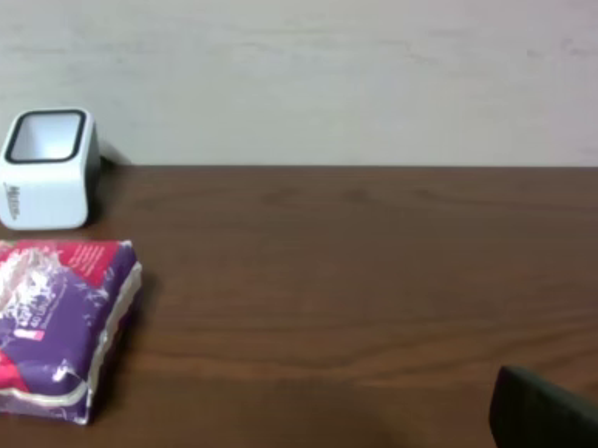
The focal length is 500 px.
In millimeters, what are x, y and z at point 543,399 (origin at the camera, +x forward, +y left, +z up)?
(86, -39, -28)

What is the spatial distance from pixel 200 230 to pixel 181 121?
6.76 inches

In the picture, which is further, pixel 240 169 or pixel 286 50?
pixel 240 169

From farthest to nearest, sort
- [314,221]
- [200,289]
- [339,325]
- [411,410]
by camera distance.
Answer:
[314,221], [200,289], [339,325], [411,410]

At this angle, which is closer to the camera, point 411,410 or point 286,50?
point 411,410

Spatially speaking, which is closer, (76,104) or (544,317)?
(544,317)

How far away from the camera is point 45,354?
250 millimetres

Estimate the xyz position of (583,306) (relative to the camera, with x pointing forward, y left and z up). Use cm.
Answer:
(40.6, -21.0, -6.2)

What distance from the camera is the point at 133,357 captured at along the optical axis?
1.066ft

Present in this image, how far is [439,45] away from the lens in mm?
561

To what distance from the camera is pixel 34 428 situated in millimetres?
270

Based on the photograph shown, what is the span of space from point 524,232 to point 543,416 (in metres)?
0.450

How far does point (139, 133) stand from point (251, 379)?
14.77 inches

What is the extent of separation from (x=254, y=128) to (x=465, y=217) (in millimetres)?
249

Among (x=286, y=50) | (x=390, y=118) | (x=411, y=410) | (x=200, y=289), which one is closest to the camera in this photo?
(x=411, y=410)

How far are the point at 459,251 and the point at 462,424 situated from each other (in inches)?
7.73

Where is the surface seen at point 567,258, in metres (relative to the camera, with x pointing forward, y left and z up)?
(0.465, -0.228, -0.030)

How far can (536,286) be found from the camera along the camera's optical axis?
0.427 meters

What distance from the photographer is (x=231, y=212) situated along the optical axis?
1.667ft

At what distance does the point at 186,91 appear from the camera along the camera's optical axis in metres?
0.565

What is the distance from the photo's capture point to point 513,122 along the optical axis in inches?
23.92

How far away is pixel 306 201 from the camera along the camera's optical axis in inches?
21.12

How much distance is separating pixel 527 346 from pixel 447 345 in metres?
0.054
